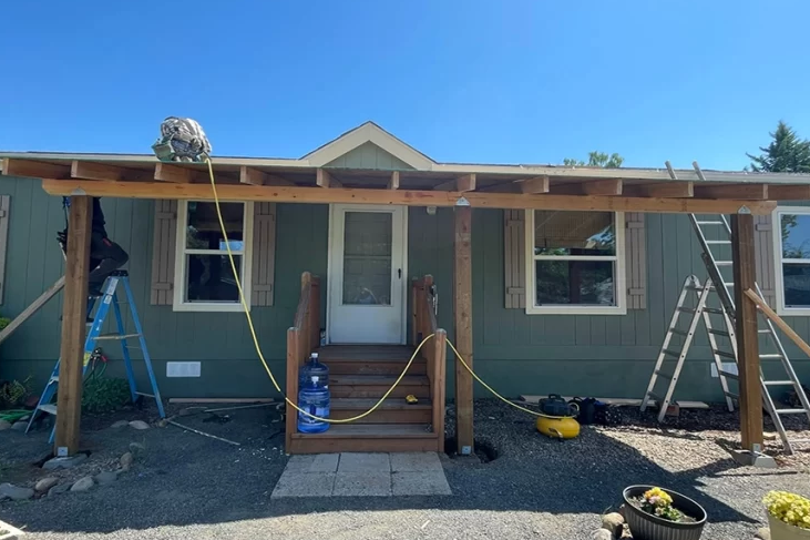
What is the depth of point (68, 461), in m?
3.549
